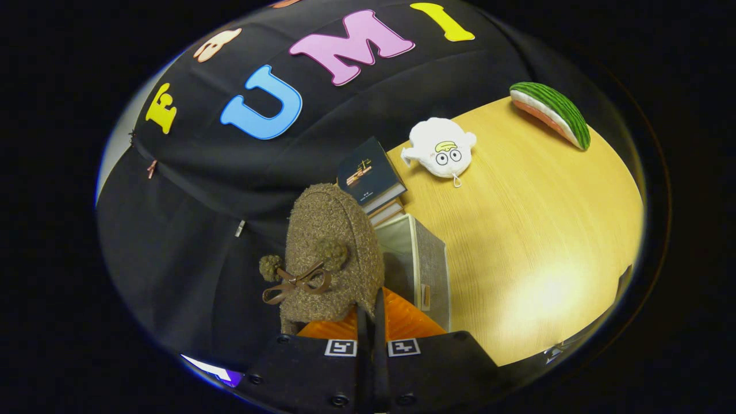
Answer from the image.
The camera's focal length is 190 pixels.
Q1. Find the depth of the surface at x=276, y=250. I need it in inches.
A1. 40.1 inches

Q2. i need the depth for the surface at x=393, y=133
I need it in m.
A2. 0.699 metres

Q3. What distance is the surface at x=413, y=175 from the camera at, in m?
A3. 0.536 metres

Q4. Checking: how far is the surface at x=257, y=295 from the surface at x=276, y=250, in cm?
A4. 34.0 centimetres

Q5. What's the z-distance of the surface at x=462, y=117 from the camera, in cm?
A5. 53.9 centimetres

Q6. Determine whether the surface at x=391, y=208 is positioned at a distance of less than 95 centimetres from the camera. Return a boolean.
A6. true

